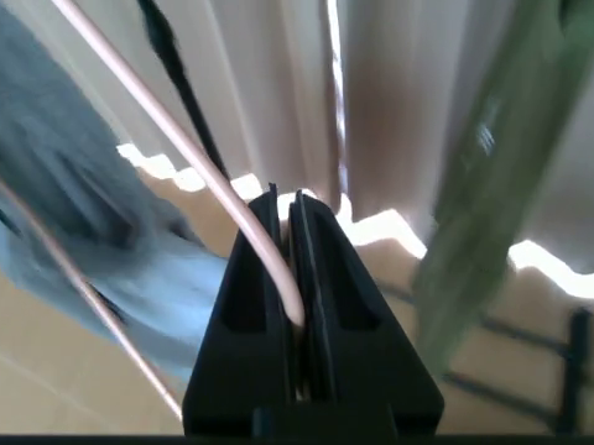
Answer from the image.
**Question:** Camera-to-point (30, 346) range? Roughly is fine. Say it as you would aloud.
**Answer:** one hundred seventeen centimetres

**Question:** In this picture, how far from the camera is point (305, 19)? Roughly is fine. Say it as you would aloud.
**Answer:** sixty-six centimetres

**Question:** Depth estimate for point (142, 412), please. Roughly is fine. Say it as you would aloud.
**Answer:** one hundred five centimetres

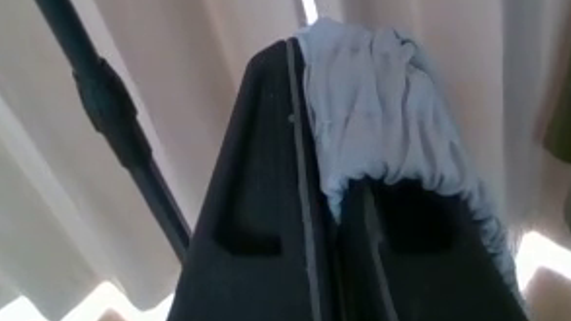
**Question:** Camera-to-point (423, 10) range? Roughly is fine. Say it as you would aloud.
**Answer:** seventy-two centimetres

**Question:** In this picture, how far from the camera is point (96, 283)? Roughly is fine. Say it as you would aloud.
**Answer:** one hundred twenty-four centimetres

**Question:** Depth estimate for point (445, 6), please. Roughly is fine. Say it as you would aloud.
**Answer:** seventy-two centimetres

